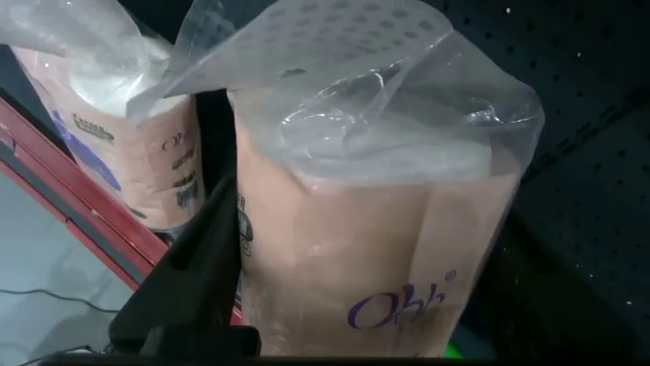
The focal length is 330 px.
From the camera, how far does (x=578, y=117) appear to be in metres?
0.331

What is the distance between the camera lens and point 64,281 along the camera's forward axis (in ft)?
3.455

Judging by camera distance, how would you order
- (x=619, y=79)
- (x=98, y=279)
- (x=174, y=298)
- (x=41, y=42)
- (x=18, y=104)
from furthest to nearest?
1. (x=98, y=279)
2. (x=18, y=104)
3. (x=619, y=79)
4. (x=41, y=42)
5. (x=174, y=298)

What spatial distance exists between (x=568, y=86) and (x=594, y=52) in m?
0.034

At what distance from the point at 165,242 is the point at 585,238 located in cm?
48.4

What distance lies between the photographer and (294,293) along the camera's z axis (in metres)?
0.084

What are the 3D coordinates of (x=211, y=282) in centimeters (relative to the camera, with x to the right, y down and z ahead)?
(-2.6, 2.4, 8.0)

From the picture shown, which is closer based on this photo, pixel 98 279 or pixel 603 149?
pixel 603 149

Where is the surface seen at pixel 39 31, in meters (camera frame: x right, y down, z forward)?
(-0.180, -0.097, 0.215)

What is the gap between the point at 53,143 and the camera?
1.305 ft

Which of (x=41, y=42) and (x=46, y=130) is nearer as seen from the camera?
(x=41, y=42)

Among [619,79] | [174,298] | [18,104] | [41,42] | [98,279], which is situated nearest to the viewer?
[174,298]

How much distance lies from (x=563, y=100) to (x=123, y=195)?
0.431 m

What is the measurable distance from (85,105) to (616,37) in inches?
16.31

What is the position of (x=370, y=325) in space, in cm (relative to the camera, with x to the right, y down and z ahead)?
(1.2, 3.6, 8.5)

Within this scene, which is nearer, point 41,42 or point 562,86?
point 41,42

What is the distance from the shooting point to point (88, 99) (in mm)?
213

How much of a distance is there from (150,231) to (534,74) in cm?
42.7

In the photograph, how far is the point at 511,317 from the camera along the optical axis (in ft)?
0.267

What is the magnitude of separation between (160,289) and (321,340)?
0.042 meters

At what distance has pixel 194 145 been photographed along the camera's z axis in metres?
0.292

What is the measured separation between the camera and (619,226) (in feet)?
1.199

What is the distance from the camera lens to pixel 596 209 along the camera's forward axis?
0.370 metres
